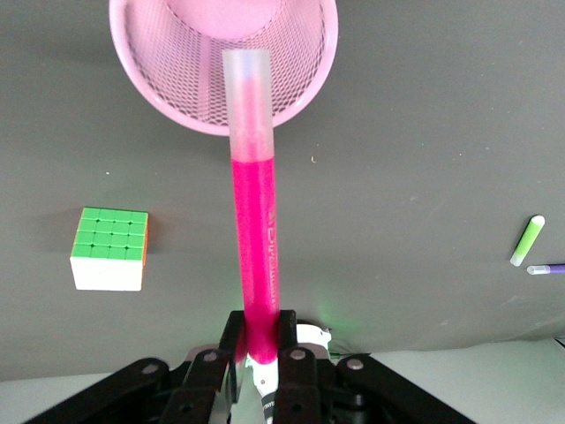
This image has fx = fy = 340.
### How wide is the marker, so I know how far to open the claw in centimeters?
1.5 cm.

